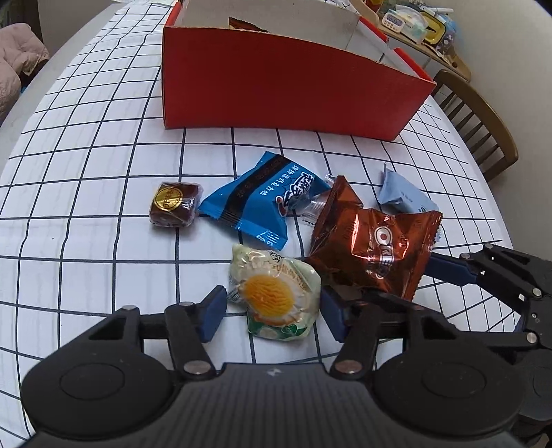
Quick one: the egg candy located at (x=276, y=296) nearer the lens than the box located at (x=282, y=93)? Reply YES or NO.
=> YES
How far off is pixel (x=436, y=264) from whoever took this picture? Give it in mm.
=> About 153 millimeters.
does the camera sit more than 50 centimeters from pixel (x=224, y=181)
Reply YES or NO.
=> NO
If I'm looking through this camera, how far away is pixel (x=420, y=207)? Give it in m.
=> Somewhere near 0.233 meters.
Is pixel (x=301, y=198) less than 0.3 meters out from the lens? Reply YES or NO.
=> YES
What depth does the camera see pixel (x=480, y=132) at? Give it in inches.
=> I'd estimate 28.0 inches.
